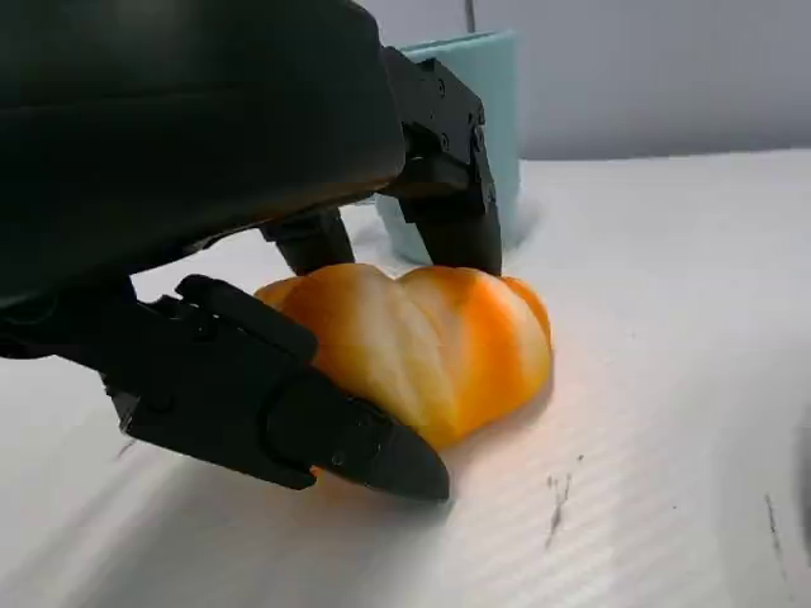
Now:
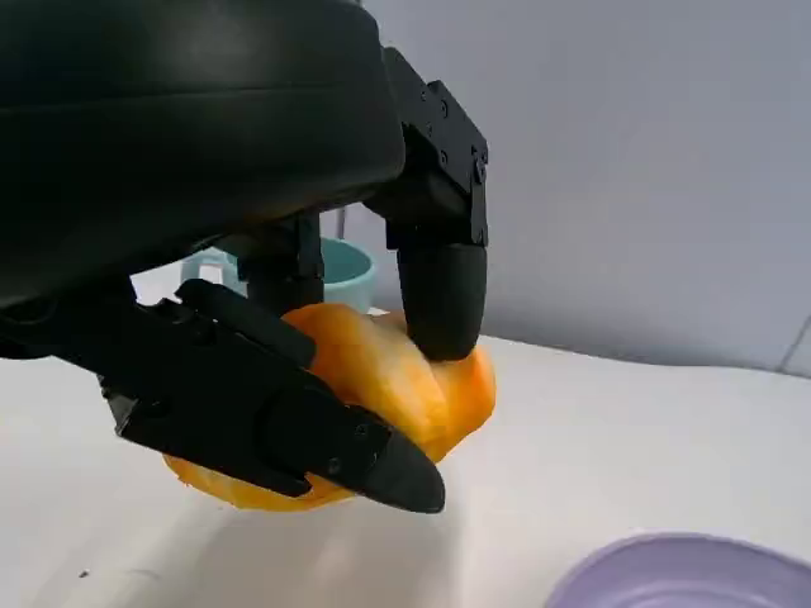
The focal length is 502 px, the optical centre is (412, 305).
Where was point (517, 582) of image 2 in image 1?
[783, 354]
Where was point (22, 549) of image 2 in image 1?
hidden
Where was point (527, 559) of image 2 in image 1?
[793, 331]
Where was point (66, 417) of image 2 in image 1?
[233, 276]
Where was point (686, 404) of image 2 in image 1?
out of view
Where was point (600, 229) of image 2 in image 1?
out of view
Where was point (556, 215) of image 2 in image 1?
out of view
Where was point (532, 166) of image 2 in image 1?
out of view
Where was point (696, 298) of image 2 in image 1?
out of view
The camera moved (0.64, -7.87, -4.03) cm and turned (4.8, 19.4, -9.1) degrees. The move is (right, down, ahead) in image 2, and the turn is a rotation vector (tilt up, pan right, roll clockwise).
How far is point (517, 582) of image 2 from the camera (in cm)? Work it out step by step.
In image 1: (783, 354)
Lens distortion: small
Corrected for the turn = (783, 354) rotated by (-4.8, -19.4, 9.1) degrees = (557, 424)
Disparity in y = 424 - 582 = -158 px
Pixels from centre = 424 - 305 = 119 px
Depth = (focal length * move down - pixels from centre * move ahead) / disparity = (502 * (-7.87) - 119 * (-4.03)) / (-158) = (-3950.74 - (-479.57)) / (-158) = -3471.17 / (-158) = 22.0 cm
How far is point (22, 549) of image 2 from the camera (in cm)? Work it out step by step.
In image 1: hidden, so can't triangulate
Depth by eye ≈ 20.1 cm
